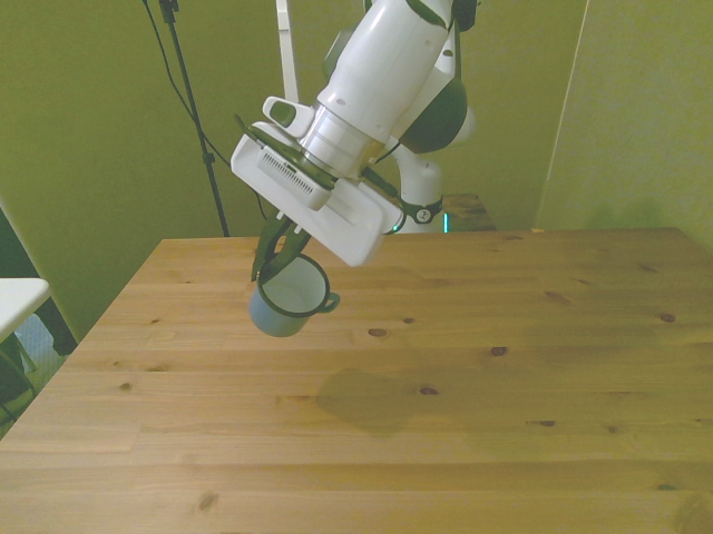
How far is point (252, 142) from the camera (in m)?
0.49
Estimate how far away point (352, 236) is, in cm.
46.8
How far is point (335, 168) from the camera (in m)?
0.46
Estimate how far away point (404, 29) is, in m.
0.40
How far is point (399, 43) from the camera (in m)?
0.41
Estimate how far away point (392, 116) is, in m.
0.45
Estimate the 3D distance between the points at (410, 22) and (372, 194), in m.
0.16
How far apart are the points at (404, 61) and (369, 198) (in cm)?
13.3
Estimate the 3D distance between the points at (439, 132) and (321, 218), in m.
0.18
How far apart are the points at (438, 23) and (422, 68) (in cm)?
4.2
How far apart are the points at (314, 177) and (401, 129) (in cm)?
13.0
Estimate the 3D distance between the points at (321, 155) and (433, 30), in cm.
15.7
